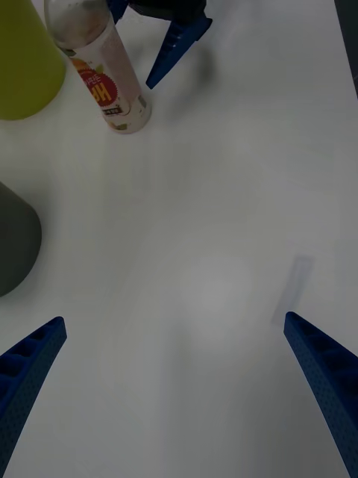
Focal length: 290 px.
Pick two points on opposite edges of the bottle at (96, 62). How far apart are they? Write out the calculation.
Real size ≈ 5.8 cm
Opposite edges: (77, 71), (124, 51)
Apparent size = √((124 − 77)² + (71 − 51)²) = 51 px
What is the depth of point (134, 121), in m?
0.404
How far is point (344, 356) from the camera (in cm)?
11.5
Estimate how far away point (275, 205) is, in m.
0.355
